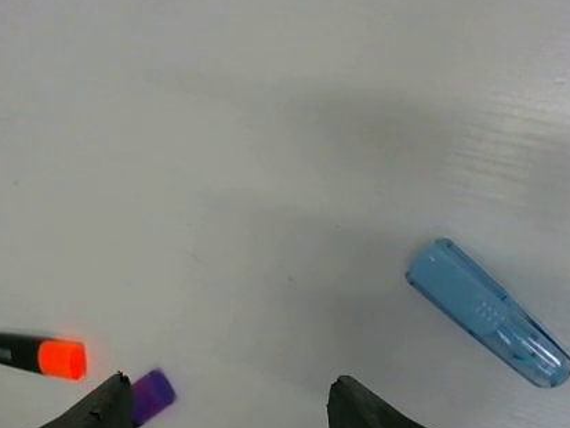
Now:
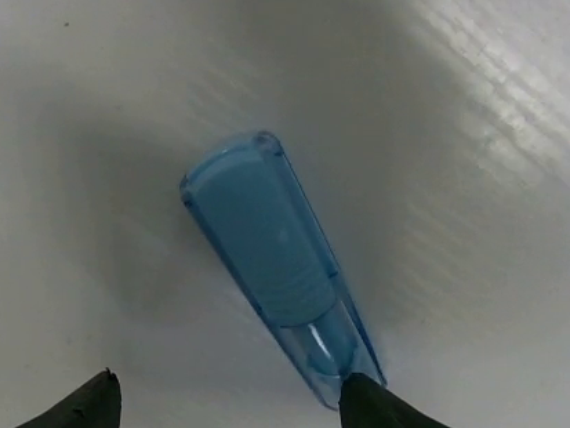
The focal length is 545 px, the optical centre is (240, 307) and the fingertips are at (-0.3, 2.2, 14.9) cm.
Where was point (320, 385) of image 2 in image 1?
[523, 370]
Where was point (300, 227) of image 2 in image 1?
[474, 278]
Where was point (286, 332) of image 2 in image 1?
[487, 338]
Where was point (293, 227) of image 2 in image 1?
[469, 278]
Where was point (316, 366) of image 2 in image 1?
[517, 356]
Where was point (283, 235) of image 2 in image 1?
[465, 284]
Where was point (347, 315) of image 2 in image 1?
[522, 320]
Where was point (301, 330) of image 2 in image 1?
[496, 335]
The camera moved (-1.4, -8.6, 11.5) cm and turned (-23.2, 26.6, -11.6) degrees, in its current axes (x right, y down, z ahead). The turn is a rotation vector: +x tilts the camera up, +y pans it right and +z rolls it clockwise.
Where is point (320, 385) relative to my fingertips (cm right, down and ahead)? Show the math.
Same point in image 1: (523, 370)
Lens distortion: small
With the camera's turn undone = (523, 370) rotated by (23.2, -26.6, 11.6) degrees = (255, 174)
Shift in y = 174 - 385 = -211 px
Pixels from centre = 174 - 307 = -133 px
Depth = (focal length · move down - pixels from centre · move ahead) / shift = (545 · (-8.6) - (-133) · 11.5) / (-211) = (-4687 - (-1529.5)) / (-211) = -3157.5 / (-211) = 15.0 cm
Right of the camera = (x - centre x) · depth / focal length = (320 - 240) · 15.0 / 545 = 2.2 cm
Down from the camera = (y - centre y) · depth / focal length = (385 - 307) · 15.0 / 545 = 2.1 cm
From the fingertips = (right, down, depth) - fingertips = (2.2, 2.1, 15.0) - (-0.3, 2.2, 14.9) = (2.5, -0.1, 0.1) cm
Would closing now pinch that exact spot? maybe
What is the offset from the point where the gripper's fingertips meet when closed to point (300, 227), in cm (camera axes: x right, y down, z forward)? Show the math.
Same point in image 1: (474, 278)
Lens distortion: small
With the camera's turn undone = (474, 278) rotated by (23.2, -26.6, 11.6) degrees = (239, 74)
Shift in y = 74 - 227 = -153 px
Pixels from centre = 74 - 307 = -233 px
Depth = (focal length · move down - pixels from centre · move ahead) / shift = (545 · (-8.6) - (-233) · 11.5) / (-153) = (-4687 - (-2679.5)) / (-153) = -2007.5 / (-153) = 13.1 cm
Right of the camera = (x - centre x) · depth / focal length = (300 - 240) · 13.1 / 545 = 1.4 cm
Down from the camera = (y - centre y) · depth / focal length = (227 - 307) · 13.1 / 545 = -1.9 cm
From the fingertips = (right, down, depth) - fingertips = (1.4, -1.9, 13.1) - (-0.3, 2.2, 14.9) = (1.7, -4.1, -1.8) cm
Would closing now pinch that exact spot? no
